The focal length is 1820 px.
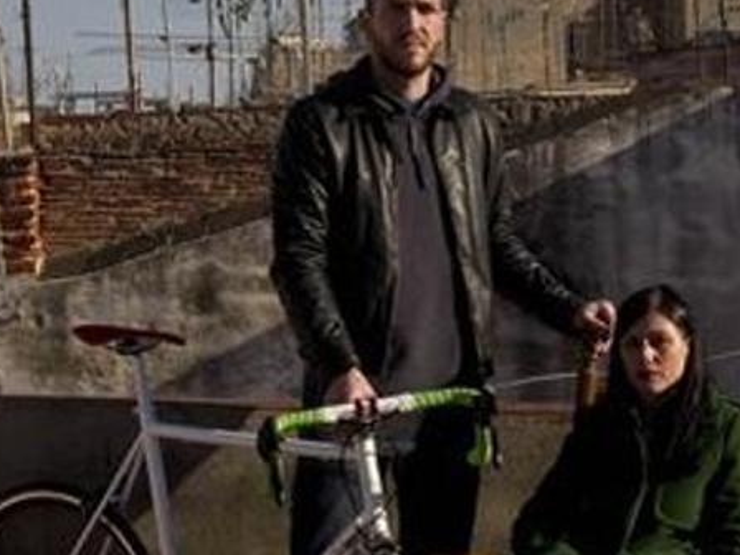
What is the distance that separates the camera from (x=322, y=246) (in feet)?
14.0

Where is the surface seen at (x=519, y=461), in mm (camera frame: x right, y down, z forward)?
(395, 486, 4788)

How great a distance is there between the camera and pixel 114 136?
16133 mm

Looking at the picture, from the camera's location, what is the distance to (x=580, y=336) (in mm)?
4441

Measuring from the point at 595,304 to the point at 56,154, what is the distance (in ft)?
36.9

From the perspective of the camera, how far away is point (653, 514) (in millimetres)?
4242

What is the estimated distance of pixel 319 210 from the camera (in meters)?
4.27

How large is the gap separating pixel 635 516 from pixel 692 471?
0.56 ft

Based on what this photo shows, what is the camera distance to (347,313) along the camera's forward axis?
4384 millimetres

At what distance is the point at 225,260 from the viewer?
12833mm

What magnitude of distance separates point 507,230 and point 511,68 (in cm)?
2693

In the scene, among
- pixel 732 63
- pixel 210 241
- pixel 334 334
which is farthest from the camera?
pixel 732 63

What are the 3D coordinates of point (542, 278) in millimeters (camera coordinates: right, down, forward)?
(433, 2, 4546)

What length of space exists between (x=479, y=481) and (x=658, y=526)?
0.62 metres

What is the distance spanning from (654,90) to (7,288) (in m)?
5.01

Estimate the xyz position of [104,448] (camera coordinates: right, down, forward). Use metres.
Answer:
(-0.71, 0.46, 4.86)

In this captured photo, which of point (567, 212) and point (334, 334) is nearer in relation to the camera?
point (334, 334)

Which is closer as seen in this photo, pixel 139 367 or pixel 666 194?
pixel 139 367

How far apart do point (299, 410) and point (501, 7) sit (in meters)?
28.3

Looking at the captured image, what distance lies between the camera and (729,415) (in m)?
4.30

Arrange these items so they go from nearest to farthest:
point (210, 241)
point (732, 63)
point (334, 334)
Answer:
1. point (334, 334)
2. point (210, 241)
3. point (732, 63)

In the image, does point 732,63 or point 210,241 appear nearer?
point 210,241

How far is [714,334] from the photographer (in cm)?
1318
